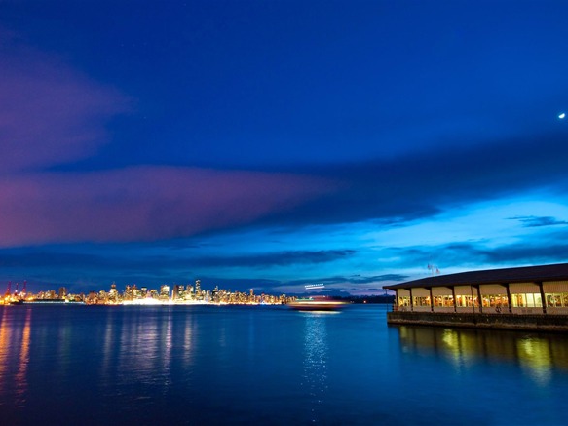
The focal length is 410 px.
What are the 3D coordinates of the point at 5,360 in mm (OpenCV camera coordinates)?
(-27169, 14363, 38731)

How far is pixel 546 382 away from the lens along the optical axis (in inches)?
1088

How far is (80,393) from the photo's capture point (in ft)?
83.9

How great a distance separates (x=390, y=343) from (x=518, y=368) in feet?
71.5

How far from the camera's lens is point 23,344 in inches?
2078

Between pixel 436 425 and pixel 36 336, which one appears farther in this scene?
pixel 36 336

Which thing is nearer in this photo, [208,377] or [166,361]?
[208,377]

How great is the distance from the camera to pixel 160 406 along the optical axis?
2256 centimetres

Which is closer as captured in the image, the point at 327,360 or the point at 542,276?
the point at 327,360

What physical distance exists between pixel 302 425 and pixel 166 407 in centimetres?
795

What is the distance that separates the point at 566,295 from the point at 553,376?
30897 mm

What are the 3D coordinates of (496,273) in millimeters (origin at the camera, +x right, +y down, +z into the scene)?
(34645, 9925, 69415)

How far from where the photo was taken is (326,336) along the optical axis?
6759 centimetres

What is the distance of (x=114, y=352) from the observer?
4540 centimetres

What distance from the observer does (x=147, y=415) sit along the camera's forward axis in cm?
2080

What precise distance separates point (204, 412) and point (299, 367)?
16.1 metres

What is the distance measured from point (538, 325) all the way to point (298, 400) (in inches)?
1771

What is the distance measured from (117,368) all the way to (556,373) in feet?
111

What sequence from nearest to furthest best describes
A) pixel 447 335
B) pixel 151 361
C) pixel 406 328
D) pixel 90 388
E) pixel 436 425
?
pixel 436 425 < pixel 90 388 < pixel 151 361 < pixel 447 335 < pixel 406 328

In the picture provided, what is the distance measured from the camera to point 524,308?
58.9 meters

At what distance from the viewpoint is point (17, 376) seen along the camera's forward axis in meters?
30.6

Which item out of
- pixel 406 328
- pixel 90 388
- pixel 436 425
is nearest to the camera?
pixel 436 425

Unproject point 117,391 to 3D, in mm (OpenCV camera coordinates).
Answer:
(-10814, 11572, 26149)
